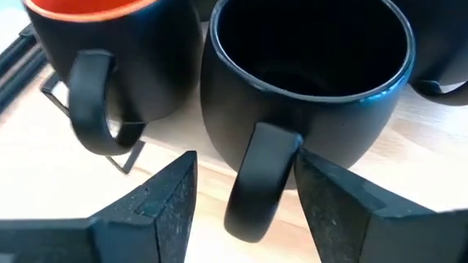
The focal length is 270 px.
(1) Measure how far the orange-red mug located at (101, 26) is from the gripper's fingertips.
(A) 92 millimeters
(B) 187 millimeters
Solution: (A)
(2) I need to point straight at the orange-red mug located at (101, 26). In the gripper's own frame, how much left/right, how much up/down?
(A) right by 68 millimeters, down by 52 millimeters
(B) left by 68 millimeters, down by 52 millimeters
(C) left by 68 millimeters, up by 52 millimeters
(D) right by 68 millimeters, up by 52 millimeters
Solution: (C)
